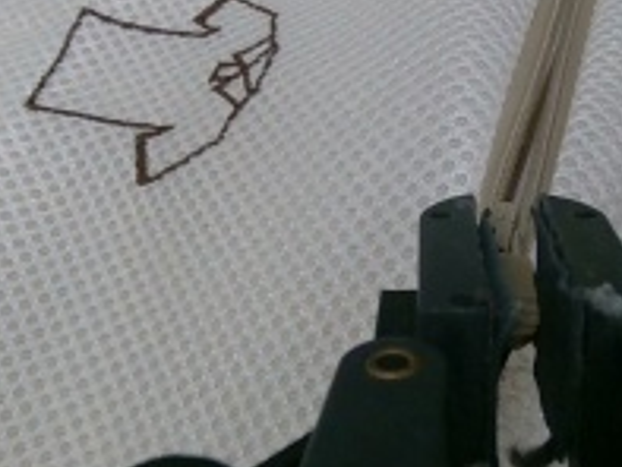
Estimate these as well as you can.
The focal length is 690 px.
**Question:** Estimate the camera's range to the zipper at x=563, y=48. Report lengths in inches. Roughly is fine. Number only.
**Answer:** 7

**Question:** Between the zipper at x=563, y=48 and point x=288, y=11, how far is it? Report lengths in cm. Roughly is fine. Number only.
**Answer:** 8

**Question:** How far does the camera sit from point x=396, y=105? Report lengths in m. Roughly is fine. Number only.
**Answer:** 0.18

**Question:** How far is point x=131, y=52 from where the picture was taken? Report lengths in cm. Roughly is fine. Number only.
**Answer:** 20

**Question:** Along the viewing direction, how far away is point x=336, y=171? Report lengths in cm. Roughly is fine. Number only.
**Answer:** 17

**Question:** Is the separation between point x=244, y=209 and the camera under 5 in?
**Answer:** no

